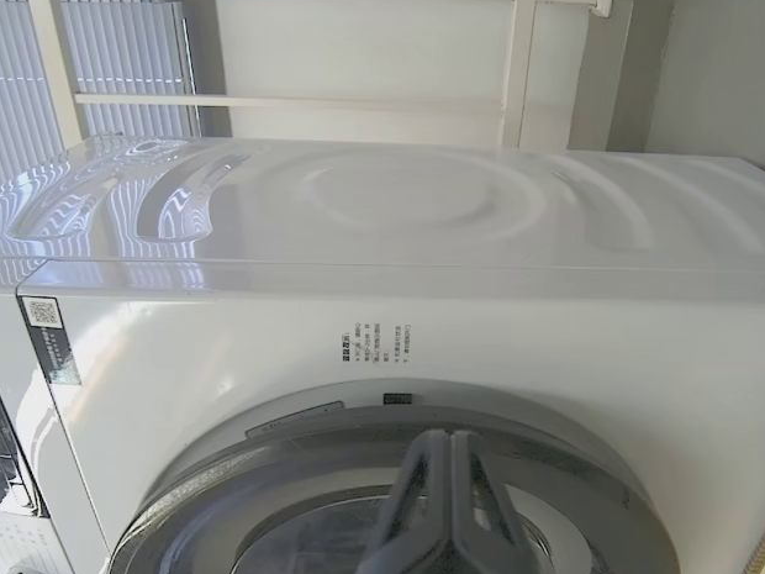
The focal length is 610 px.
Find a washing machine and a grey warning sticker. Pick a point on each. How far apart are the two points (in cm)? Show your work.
Washing machine: at (181, 331), depth ≈ 37.8 cm
Grey warning sticker: at (374, 343), depth ≈ 38.4 cm
Difference in the image plane ≈ 12.0 cm
Depth difference = 38.4 - 37.8 = 0.6 cm
Straight-line distance = √(difference in the image plane² + depth difference²) = √(12.0² + 0.6²) = 12.0 cm
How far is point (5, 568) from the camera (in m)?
0.504
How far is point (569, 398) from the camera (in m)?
0.413
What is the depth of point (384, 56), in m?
1.009
